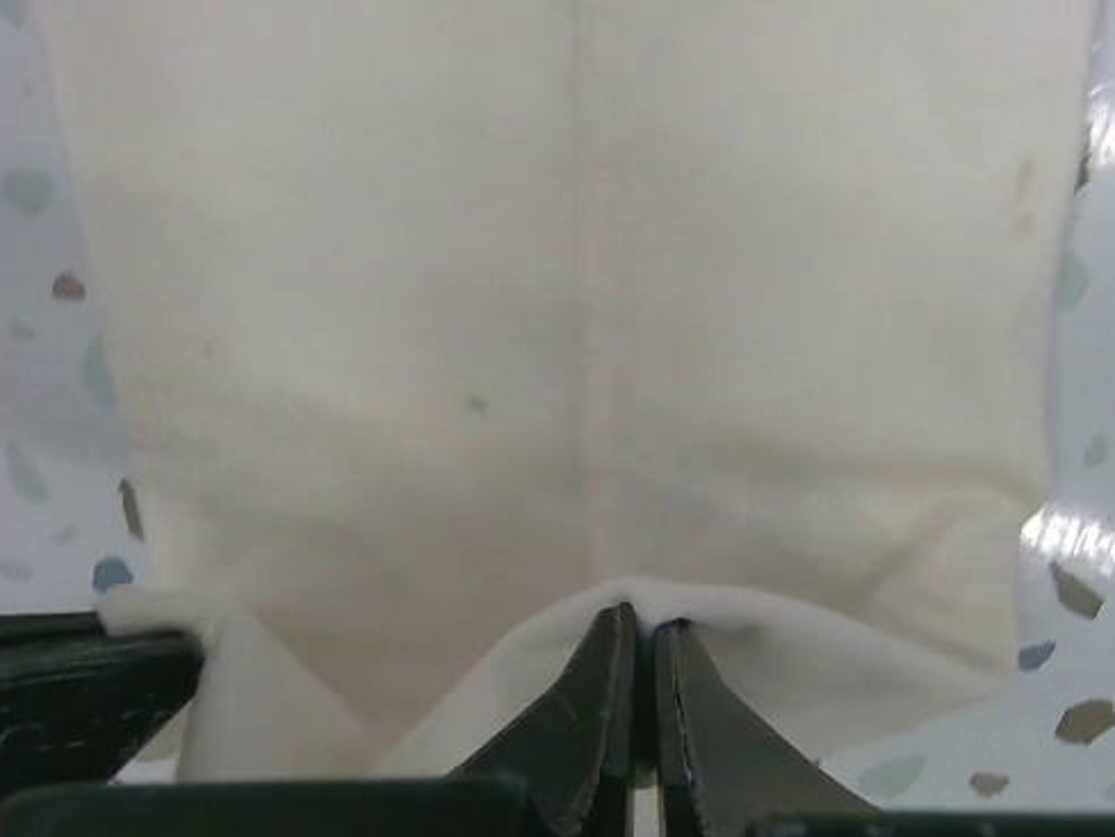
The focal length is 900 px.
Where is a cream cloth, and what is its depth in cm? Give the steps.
Position in the image: (527, 283)
Endpoints: (115, 369), (1043, 369)
Size in the image = 1043 - 115 = 928 px
Physical size ≈ 24.2 cm
Distance from the camera = focal length * physical size / size in the image = 900 * 24.2 / 928 = 23.5 cm
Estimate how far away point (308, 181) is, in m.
0.22
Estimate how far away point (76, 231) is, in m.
0.23
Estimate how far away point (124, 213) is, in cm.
22.9
